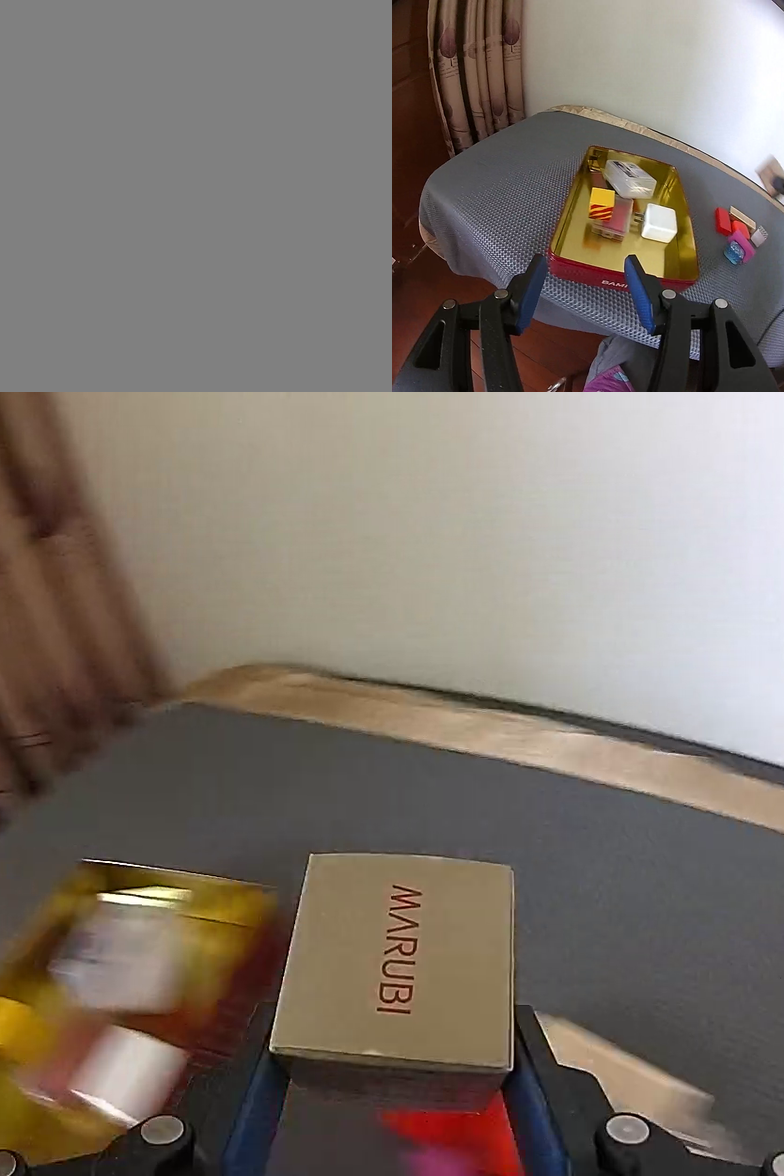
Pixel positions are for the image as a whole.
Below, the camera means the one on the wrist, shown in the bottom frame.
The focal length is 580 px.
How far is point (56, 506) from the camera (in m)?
0.625
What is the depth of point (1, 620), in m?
0.643
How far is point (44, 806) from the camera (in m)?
0.517
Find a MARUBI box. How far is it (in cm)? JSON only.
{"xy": [398, 965], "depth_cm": 10.6}
